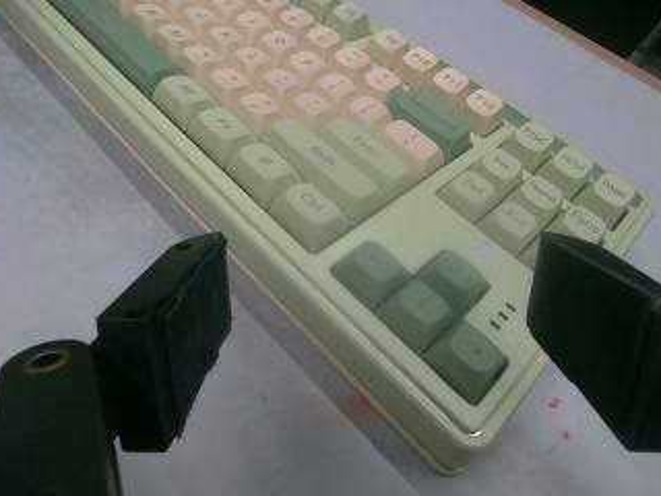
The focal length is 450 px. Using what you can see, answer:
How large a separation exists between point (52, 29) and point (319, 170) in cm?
13.6

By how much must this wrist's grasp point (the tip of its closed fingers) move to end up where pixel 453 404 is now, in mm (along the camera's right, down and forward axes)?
(21, 34, 8)

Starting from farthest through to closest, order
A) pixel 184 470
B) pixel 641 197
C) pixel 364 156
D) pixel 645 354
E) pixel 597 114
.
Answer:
pixel 597 114 > pixel 641 197 > pixel 364 156 > pixel 184 470 > pixel 645 354

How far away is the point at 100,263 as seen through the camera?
14.9 centimetres

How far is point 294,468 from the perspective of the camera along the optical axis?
0.402 ft

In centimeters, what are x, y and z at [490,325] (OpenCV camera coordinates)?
(5.0, 2.4, 13.7)

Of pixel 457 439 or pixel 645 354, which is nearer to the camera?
pixel 645 354

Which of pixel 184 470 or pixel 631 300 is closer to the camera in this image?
pixel 631 300

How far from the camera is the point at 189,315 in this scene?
80 mm

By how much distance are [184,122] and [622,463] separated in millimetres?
191

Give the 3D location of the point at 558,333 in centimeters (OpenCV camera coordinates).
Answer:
(4.7, 1.8, 9.0)

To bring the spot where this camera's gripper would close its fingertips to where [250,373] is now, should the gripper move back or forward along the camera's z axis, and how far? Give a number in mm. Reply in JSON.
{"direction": "forward", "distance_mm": 25}

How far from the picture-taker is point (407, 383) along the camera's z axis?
12.3 cm

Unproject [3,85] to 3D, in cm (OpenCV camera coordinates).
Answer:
(-13.8, -6.8, 19.2)

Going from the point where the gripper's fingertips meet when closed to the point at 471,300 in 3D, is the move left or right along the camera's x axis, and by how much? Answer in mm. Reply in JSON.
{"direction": "right", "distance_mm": 32}

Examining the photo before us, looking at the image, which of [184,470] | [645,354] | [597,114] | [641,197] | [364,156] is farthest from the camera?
[597,114]

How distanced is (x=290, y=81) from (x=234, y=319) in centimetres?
10.1

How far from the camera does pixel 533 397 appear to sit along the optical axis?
0.152 meters

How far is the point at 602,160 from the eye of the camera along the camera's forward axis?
26.5cm

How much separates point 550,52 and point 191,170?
32.5cm

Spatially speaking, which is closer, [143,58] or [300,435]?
[300,435]

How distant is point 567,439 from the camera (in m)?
0.144

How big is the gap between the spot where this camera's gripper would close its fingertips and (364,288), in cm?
2.3

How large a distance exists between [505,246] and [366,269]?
5.7 centimetres

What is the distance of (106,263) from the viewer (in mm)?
150

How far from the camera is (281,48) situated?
20.0 centimetres

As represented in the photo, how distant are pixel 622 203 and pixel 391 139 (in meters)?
0.093
